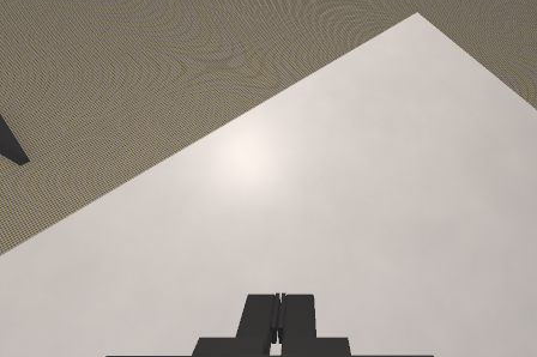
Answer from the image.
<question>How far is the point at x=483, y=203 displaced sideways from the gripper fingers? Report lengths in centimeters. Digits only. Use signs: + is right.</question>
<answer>15</answer>
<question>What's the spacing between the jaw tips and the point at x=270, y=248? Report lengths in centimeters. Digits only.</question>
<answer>5</answer>
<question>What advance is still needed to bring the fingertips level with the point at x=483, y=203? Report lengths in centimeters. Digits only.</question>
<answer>9</answer>
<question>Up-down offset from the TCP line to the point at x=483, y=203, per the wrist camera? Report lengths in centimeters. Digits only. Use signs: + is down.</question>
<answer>-2</answer>
